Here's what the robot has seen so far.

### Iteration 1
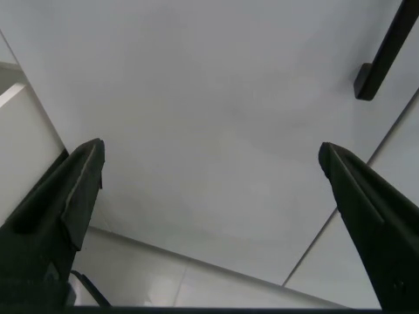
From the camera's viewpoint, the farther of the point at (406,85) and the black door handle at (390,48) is the point at (406,85).
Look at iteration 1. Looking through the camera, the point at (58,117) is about 40.4 cm away.
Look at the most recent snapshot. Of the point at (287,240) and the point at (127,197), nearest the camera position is the point at (287,240).

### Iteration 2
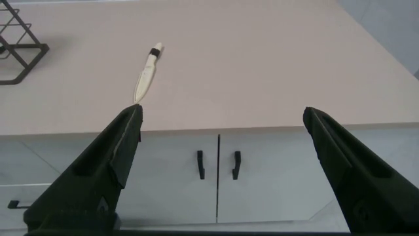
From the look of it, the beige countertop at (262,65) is 49.4 cm from the camera.
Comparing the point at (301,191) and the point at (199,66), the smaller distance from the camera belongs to the point at (199,66).
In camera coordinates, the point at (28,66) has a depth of 49.0 cm.
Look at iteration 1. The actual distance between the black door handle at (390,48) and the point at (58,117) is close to 39.9 cm.
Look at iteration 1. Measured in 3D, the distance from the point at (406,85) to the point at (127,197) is 44.5 cm.

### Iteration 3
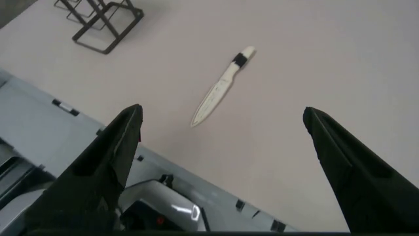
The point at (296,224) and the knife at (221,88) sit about 24.4 cm from each other.
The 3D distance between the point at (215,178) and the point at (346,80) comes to 28.5 cm.

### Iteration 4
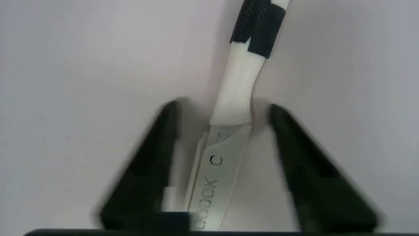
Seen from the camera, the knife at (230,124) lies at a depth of 12.1 cm.
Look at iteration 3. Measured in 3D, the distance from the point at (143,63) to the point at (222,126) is 22.3 cm.
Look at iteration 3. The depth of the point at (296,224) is 29.3 cm.
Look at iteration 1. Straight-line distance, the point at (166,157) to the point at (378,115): 25.6 cm.
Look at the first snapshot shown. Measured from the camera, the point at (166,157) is 40.2 cm away.
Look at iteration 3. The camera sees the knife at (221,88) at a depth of 39.5 cm.
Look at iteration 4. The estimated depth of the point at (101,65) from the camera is 13.0 cm.
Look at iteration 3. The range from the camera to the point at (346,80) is 37.4 cm.
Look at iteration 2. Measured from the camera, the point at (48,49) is 54.8 cm away.
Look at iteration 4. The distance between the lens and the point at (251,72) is 11.6 cm.
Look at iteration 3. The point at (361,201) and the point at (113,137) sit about 10.0 cm from each other.
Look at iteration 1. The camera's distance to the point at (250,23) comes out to 23.4 cm.
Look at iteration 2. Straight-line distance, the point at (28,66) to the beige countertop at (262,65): 53.8 cm.
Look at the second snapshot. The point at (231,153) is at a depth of 47.2 cm.
